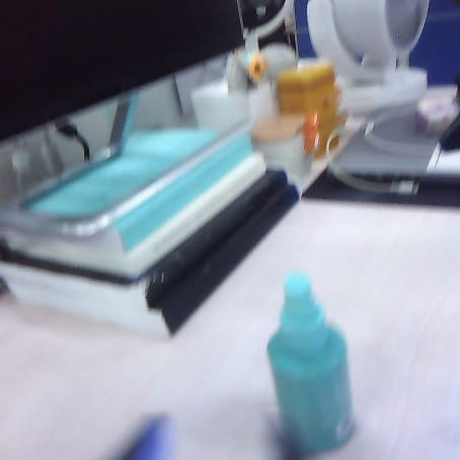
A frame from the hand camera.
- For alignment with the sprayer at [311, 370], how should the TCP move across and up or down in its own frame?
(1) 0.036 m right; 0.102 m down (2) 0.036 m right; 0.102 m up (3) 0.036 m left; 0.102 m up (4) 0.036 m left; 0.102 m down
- 1
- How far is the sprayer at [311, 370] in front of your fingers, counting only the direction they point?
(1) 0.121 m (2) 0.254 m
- 1
